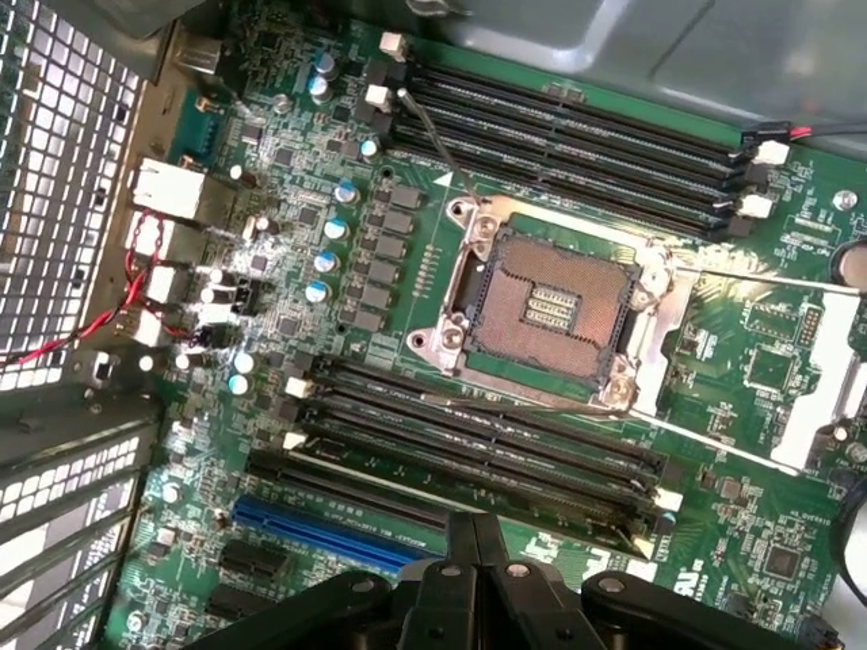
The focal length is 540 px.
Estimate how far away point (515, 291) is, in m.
0.22
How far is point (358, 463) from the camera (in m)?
0.20
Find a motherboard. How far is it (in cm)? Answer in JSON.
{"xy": [591, 341], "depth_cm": 21.5}
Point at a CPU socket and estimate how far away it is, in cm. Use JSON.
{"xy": [579, 317], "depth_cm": 21.5}
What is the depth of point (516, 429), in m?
0.22
